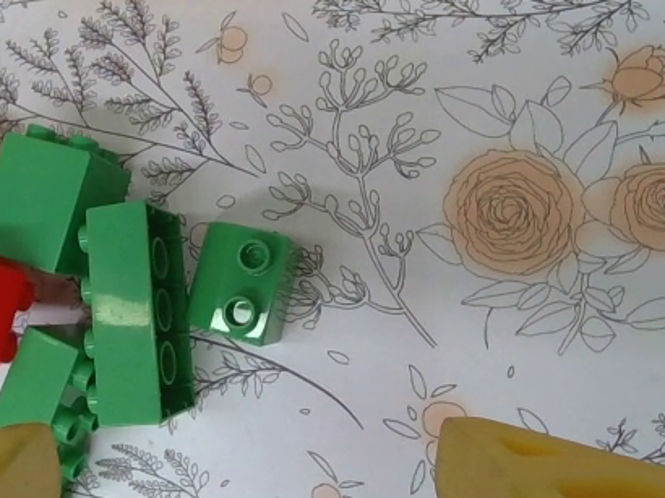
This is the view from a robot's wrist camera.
As a shutter curtain closes across the frame starting from the right, which is hidden last, the stubby green plastic brick located at (247, 265) or the green lego located at (140, 346)? Answer: The green lego
Suppose the stubby green plastic brick located at (247, 265) gets carried past the green lego located at (140, 346) to its far side. Would it go right or left across the image? Answer: Left
